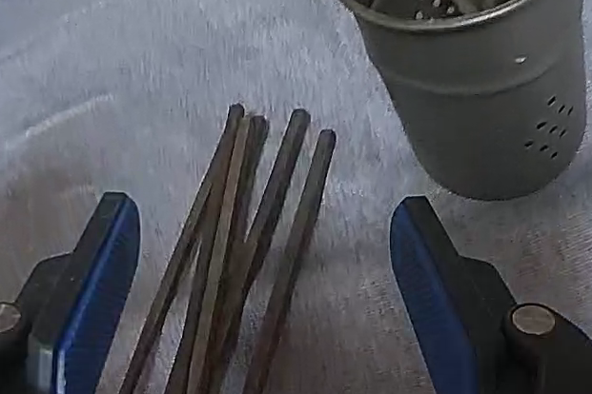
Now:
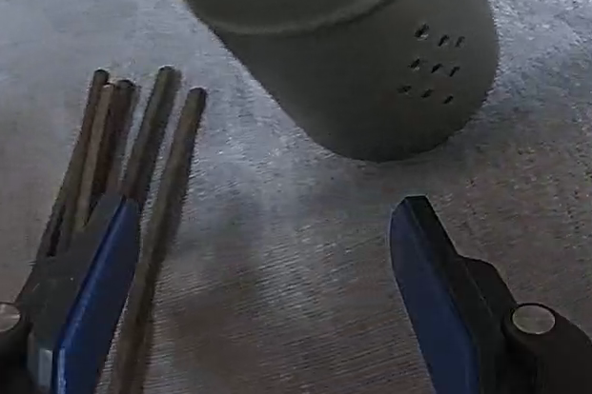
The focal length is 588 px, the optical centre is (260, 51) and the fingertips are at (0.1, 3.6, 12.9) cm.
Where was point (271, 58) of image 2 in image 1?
[429, 111]
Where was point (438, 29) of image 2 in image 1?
[561, 100]
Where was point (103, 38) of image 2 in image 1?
[224, 75]
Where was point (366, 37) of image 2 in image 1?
[513, 102]
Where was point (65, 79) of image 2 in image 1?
[186, 108]
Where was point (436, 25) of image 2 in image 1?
[560, 97]
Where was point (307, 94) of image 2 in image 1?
[449, 143]
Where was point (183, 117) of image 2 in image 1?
[317, 153]
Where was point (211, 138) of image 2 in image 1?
[341, 173]
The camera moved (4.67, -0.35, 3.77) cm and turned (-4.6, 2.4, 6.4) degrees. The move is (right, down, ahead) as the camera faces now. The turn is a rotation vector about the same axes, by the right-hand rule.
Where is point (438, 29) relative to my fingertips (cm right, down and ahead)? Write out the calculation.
Match in image 1: (561, 100)
Lens distortion: too large to triangulate
Depth ≈ 13.9 cm
Right of the camera ≈ 4.4 cm
Down from the camera ≈ -0.5 cm
From the fingertips = (right, down, depth) − fingertips = (4.4, -0.5, 13.9) − (0.1, 3.6, 12.9) = (4.3, -4.1, 1.0) cm
Between the fingers? no
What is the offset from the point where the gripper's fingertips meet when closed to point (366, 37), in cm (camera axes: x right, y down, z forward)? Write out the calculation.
Match in image 1: (513, 102)
Lens distortion: too large to triangulate
Depth ≈ 13.1 cm
Right of the camera = (x − centre x) × depth ÷ focal length = (366 − 260) × 13.1 ÷ 588 = 2.4 cm
Down from the camera = (y − centre y) × depth ÷ focal length = (37 − 51) × 13.1 ÷ 588 = -0.3 cm
From the fingertips = (right, down, depth) − fingertips = (2.4, -0.3, 13.1) − (0.1, 3.6, 12.9) = (2.3, -3.9, 0.2) cm
Between the fingers? no
